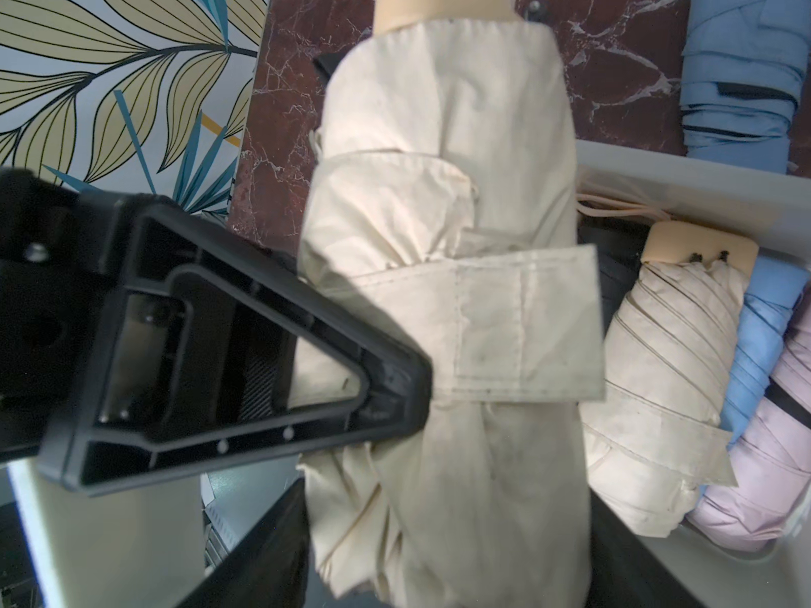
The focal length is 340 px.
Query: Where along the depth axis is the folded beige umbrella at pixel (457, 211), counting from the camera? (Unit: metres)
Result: 0.074
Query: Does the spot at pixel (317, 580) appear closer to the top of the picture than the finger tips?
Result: no
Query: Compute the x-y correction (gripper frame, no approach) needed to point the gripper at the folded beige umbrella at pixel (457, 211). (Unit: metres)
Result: right by 0.004, up by 0.071
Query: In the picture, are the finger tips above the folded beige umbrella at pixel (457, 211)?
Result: no
